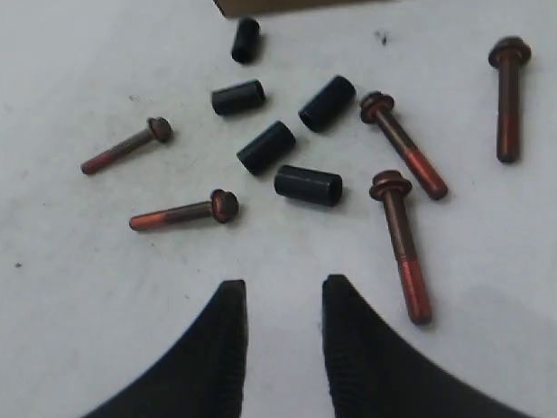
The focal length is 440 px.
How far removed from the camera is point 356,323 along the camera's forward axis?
9.5cm

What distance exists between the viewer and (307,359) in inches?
7.91

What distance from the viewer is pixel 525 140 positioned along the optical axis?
0.218 m

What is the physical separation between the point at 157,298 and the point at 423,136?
17.2 centimetres

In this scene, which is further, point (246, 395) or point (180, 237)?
point (180, 237)

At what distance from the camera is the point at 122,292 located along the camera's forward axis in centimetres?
26.0

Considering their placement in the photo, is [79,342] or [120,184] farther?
[120,184]

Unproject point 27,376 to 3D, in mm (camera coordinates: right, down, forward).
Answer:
(-140, 93, 253)

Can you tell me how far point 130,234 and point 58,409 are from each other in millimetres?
101

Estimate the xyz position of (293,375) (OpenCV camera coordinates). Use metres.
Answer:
(0.007, 0.073, 0.199)

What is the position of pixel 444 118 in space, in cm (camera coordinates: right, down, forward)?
(9.2, -5.0, 24.3)

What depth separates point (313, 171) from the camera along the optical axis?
0.773ft

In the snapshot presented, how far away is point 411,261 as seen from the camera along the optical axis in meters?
0.197

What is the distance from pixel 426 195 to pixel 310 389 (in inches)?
4.22

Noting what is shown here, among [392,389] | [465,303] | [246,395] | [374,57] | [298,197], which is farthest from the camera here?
[374,57]

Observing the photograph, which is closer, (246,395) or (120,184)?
(246,395)

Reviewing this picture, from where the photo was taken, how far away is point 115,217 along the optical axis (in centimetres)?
29.6

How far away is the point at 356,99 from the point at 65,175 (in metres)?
0.227

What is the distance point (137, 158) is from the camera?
12.64 inches

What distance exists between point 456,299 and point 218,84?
0.757ft

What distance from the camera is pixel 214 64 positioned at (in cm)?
35.1

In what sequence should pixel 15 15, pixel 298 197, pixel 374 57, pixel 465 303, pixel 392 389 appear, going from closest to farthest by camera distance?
pixel 392 389 < pixel 465 303 < pixel 298 197 < pixel 374 57 < pixel 15 15

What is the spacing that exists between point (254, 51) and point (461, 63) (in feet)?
0.489
